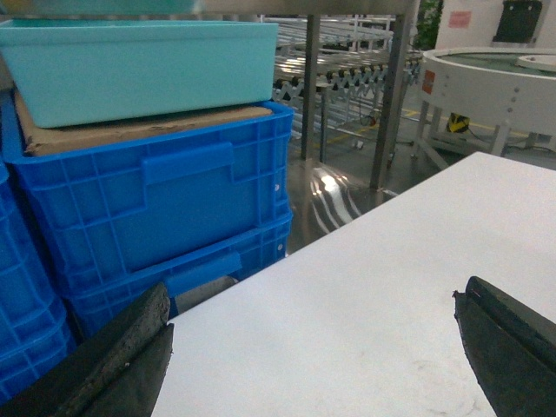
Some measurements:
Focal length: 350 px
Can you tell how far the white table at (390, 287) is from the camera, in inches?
18.5 in.
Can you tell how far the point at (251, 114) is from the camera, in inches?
18.6 in.
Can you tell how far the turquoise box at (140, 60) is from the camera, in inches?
15.6 in.
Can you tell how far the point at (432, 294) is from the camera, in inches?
18.1 in.
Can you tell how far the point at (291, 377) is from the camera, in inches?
13.8 in.
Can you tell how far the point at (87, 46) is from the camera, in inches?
14.4 in.
